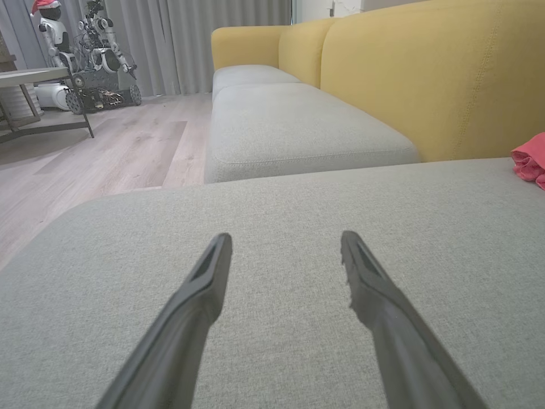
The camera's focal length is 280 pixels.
Input: nearer the camera? pixel 385,88 or pixel 260,320
Output: pixel 260,320
Input: Looking at this photo, what's the depth of pixel 1,154? I need it in m. Just the number.
Output: 1.79
Input: Camera-to-pixel 363,229 range? I need it in m. Just the number.
Output: 0.32
Input: how far away is pixel 84,105 from the camera in this shot
I need it in m. Just the number.
Output: 2.69
Input: is pixel 261,59 further away than 4 meters from cam
Output: No
Input: Are the camera and pixel 103,171 separated by more than 2 meters?
Output: No
Input: Straight-line distance, pixel 385,88 to pixel 260,320? I need it in m. Just the number.
Output: 0.93
